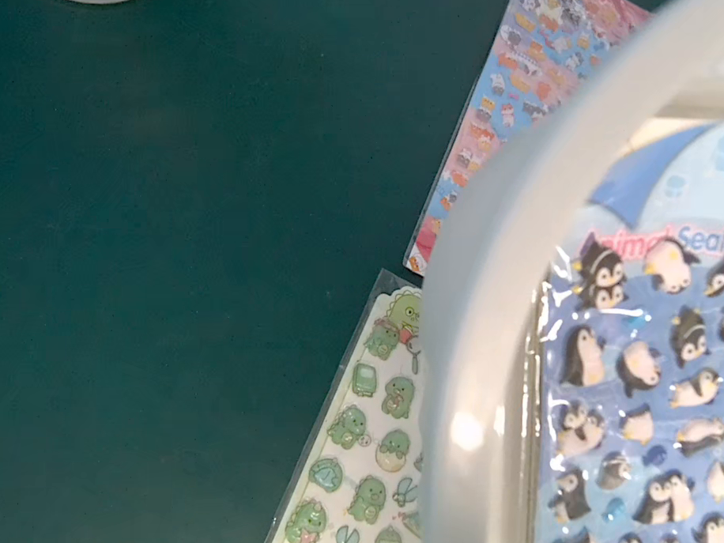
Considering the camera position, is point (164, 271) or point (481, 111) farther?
point (481, 111)

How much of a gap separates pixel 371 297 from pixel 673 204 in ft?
0.613

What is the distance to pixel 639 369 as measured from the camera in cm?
10.2

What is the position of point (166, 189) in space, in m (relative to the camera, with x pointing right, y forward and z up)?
(-0.091, 0.272, 0.037)

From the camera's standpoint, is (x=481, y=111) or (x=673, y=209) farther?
(x=481, y=111)

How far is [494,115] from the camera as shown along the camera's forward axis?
0.965 ft

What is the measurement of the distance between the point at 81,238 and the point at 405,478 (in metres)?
0.183

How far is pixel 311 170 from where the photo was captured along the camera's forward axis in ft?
0.919

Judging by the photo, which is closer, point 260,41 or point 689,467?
point 689,467

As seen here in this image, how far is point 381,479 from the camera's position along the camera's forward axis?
0.258 metres

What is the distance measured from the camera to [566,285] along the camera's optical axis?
0.096 m

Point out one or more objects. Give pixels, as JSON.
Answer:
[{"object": "shallow white plastic storage box", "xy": [455, 377]}]

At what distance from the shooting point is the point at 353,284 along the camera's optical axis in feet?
0.892

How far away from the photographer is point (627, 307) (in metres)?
0.099

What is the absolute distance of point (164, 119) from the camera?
278mm

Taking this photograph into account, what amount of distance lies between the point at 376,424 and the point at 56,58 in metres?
0.225

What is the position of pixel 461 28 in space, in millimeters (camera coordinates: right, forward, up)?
(59, 303, 133)

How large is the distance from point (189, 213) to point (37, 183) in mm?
66
